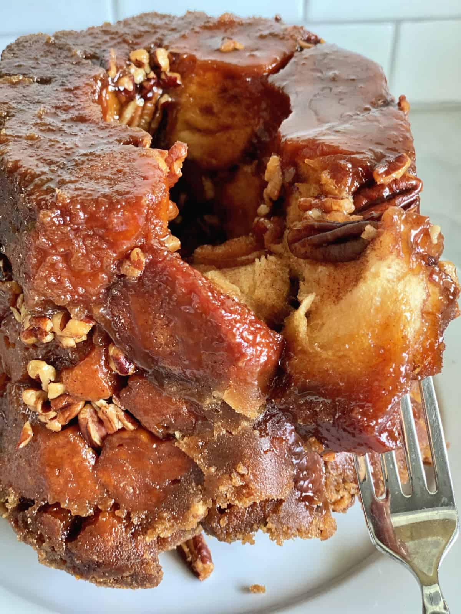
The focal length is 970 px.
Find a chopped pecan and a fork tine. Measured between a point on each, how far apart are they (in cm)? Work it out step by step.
Chopped pecan: at (328, 240), depth ≈ 27.4 cm
Fork tine: at (436, 438), depth ≈ 32.5 cm
Difference across the image ≈ 7.5 cm
Depth difference = 32.5 - 27.4 = 5.1 cm
Total distance = √(difference across the image² + depth difference²) = √(7.5² + 5.1²) = 9.1 cm
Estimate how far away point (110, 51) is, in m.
0.338
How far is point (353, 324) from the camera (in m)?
0.266
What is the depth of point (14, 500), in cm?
30.6
